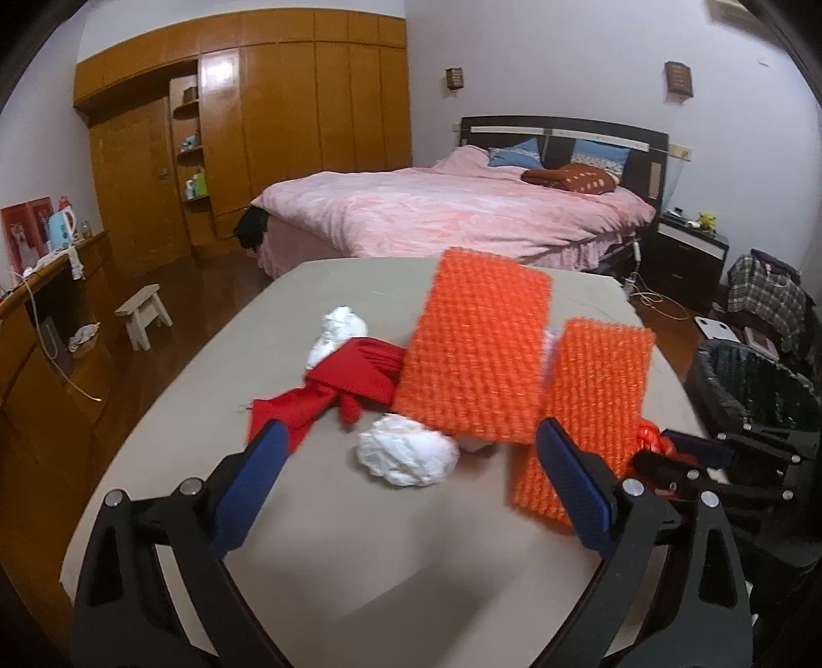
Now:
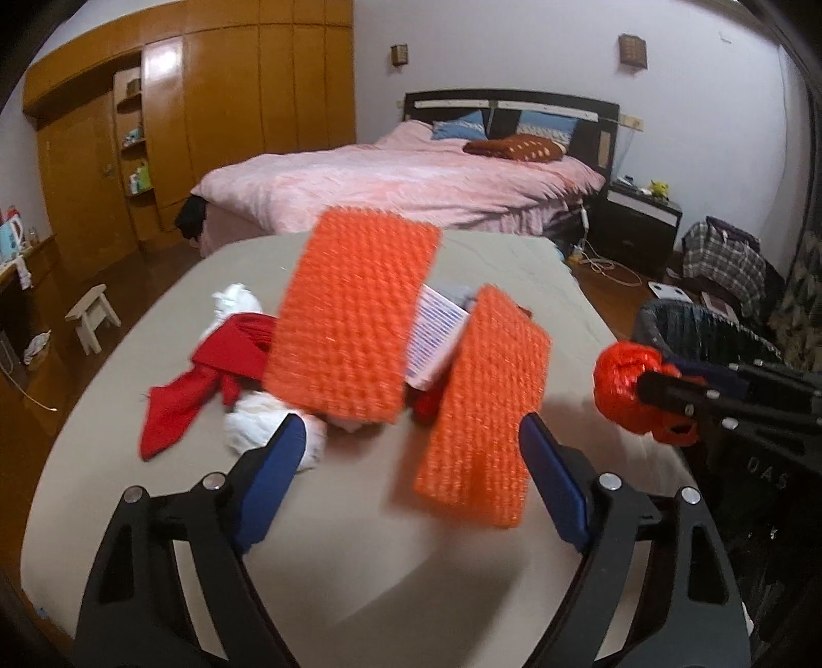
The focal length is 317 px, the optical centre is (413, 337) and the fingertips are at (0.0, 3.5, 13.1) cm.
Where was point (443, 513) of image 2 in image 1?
[544, 525]
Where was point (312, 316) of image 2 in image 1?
[454, 349]
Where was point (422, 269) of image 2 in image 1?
[543, 314]
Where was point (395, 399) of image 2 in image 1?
[533, 424]
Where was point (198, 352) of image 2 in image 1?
[313, 370]
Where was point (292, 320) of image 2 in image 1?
[432, 351]
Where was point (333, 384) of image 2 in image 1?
[480, 411]
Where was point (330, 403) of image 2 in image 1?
[477, 427]
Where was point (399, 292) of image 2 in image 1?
[530, 334]
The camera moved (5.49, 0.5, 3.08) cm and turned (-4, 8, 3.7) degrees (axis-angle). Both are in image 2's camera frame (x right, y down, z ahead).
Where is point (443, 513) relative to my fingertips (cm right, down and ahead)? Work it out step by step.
Same point in image 1: (544, 525)
Lens distortion: too large to triangulate
Depth by eye: about 14.9 cm
Right of the camera: about 1.6 cm
Down from the camera: about 9.4 cm
Offset = (right, down, depth) - fingertips = (1.6, 9.4, 14.9) - (0.0, 3.5, 13.1) = (1.6, 5.9, 1.8) cm
Between the fingers? no
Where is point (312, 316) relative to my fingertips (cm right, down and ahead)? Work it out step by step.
Same point in image 1: (454, 349)
Lens distortion: small
With the camera's turn undone = (454, 349) rotated by (4, -8, -3.7) degrees = (409, 326)
Shift in x = 409 - 312 = 97 px
Pixels from centre = 409 - 413 = -4 px
Depth = (focal length * move right - pixels from centre * move ahead) / shift = (317 * 5.49 - (-4) * 3.08) / 97 = (1740.33 - (-12.32)) / 97 = 1752.65 / 97 = 18.1 cm
Right of the camera: about -5.9 cm
Down from the camera: about -1.2 cm
Offset = (right, down, depth) - fingertips = (-5.9, -1.2, 18.1) - (0.0, 3.5, 13.1) = (-5.9, -4.7, 5.0) cm
Between the fingers? no
